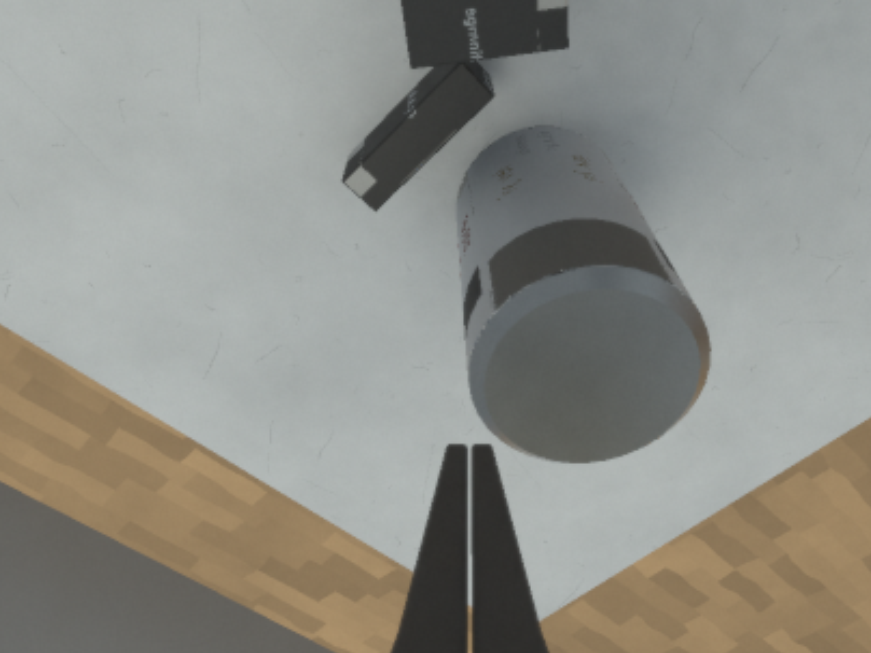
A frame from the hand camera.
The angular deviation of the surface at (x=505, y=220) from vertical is 0 deg.
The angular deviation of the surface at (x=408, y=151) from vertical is 90 deg.
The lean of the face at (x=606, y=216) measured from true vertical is 0 deg.
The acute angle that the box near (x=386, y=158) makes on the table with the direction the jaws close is 43 deg.
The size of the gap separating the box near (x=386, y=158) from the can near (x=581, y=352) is 1.8 centimeters.
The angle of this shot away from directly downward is 32 deg.
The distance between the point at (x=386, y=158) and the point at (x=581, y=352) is 10.9 centimeters.
